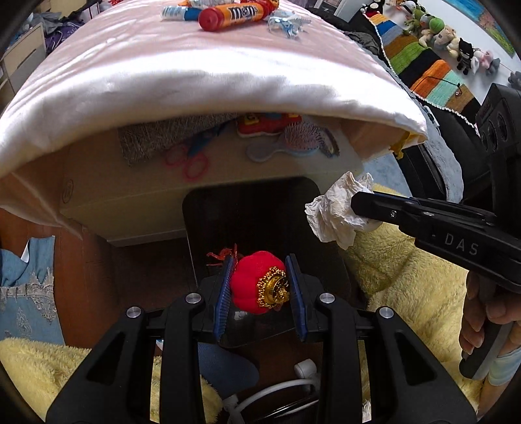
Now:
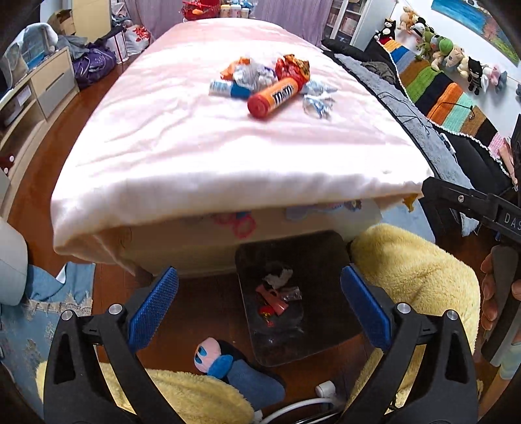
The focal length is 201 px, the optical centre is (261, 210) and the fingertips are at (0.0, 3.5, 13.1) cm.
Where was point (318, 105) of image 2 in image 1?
[285, 24]
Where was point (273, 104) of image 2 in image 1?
[229, 17]
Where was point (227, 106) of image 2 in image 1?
[178, 26]
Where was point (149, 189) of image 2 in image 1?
[64, 100]
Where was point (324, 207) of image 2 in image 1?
[293, 146]
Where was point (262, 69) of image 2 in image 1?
out of view
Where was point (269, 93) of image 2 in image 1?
[226, 7]
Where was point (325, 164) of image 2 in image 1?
[287, 70]
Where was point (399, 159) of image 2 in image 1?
[384, 90]
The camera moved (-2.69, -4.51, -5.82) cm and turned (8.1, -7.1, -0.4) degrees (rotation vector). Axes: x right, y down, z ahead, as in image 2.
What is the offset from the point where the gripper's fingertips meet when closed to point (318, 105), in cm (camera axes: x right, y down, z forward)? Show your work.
Same point in image 1: (285, 24)
Lens distortion: too large to triangulate
Depth by eye ≈ 23.1 cm
Right of the camera ≈ 7.6 cm
Down from the camera ≈ -13.7 cm
Offset = (right, down, depth) - fingertips = (7.6, -13.7, 23.1) - (0.0, 3.5, 13.1) = (7.6, -17.2, 10.0) cm
If I closed now, would that point be between the fingertips? no
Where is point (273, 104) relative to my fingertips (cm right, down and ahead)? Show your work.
Same point in image 1: (229, 17)
Lens distortion: too large to triangulate
Depth by eye ≈ 20.7 cm
Right of the camera ≈ 1.4 cm
Down from the camera ≈ -12.1 cm
Offset = (right, down, depth) - fingertips = (1.4, -12.1, 20.7) - (0.0, 3.5, 13.1) = (1.4, -15.6, 7.6) cm
If I closed now, would that point be between the fingertips? no
